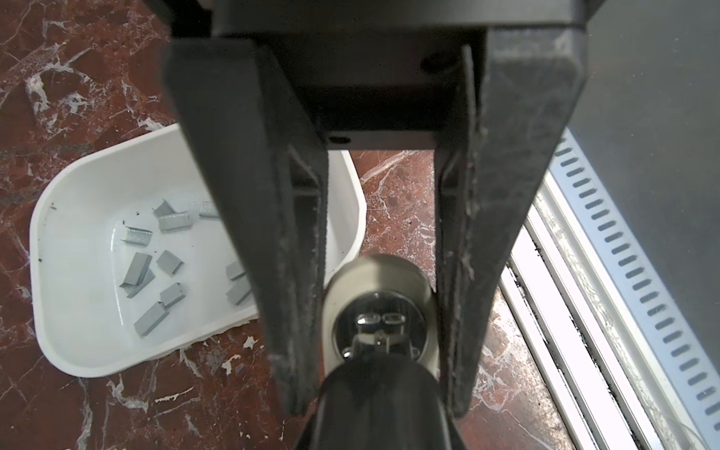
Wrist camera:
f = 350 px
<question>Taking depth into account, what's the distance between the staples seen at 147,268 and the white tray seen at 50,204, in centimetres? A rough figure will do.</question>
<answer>8 cm</answer>
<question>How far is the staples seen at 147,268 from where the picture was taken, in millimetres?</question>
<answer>333 mm</answer>
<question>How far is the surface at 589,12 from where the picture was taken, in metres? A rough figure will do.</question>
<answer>0.08 m</answer>
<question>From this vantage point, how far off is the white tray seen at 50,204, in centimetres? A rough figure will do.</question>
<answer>29 cm</answer>
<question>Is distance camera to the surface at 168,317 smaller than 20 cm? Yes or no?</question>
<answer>no</answer>
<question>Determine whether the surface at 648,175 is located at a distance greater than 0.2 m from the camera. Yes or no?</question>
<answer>yes</answer>
